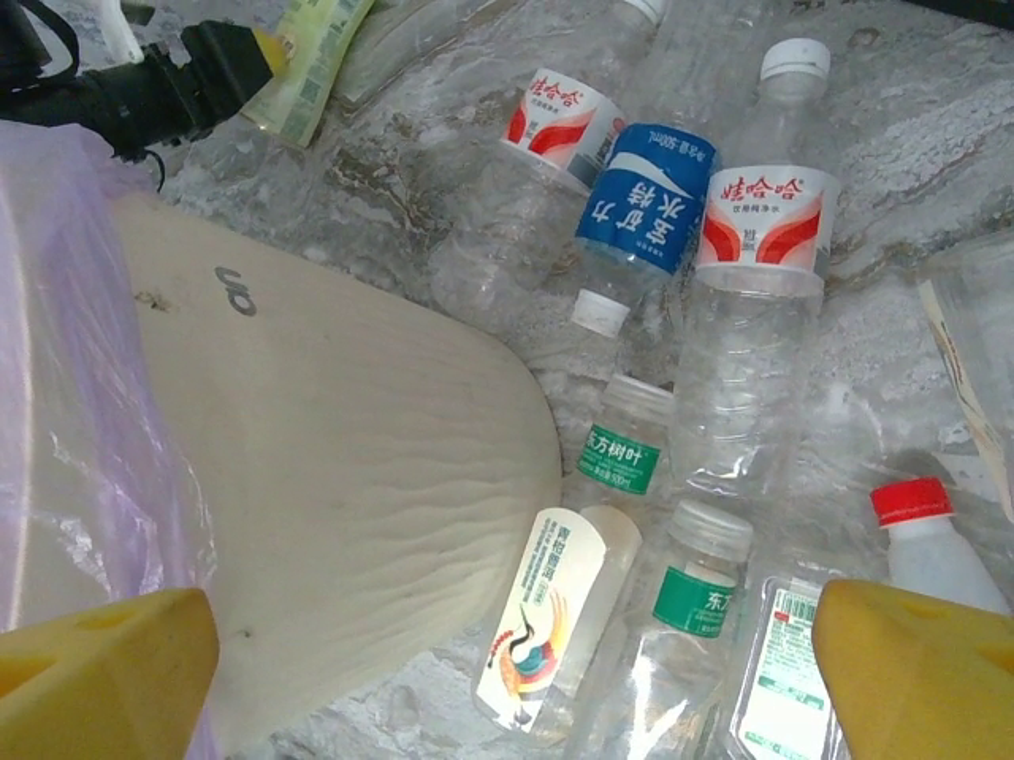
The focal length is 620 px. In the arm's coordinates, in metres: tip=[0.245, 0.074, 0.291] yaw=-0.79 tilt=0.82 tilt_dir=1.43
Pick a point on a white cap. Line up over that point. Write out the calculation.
White cap: at (808, 56)
Going straight down, the gripper lands at: (803, 521)
Gap right in the picture ≈ 0.031 m
Gap up in the picture ≈ 0.227 m
Picture right, in the arm's axes = (cos(yaw), sin(yaw)) = (cos(-0.79), sin(-0.79)) = (0.704, -0.710)
Picture up, in the arm's axes = (-sin(yaw), cos(yaw)) = (0.710, 0.704)
Move = gap right × picture right + gap up × picture up = 0.031 × (0.704, -0.710) + 0.227 × (0.710, 0.704) = (0.183, 0.138) m
New position = tip + move = (0.245, 0.074) + (0.183, 0.138) = (0.428, 0.212) m
Length of the move = √(0.183² + 0.138²) = 0.229 m
Lined up to begin with (within 0.02 m)? 0.229 ≥ 0.02, so no
